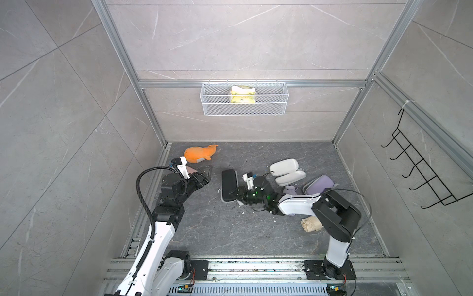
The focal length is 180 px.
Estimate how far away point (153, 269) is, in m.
0.447
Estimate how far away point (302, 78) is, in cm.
92.8
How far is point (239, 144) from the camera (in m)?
1.221
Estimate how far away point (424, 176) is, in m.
0.667
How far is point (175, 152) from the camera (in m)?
1.183
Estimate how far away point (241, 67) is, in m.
0.885
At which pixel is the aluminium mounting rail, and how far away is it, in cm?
(365, 270), 76.7 cm
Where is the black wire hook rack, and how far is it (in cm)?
(418, 163), 68.9 cm
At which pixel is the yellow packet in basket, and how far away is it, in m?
(239, 94), 0.888 m
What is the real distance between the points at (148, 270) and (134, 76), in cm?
87.0
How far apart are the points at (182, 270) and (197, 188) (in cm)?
28.9
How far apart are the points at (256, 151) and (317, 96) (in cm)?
47.6
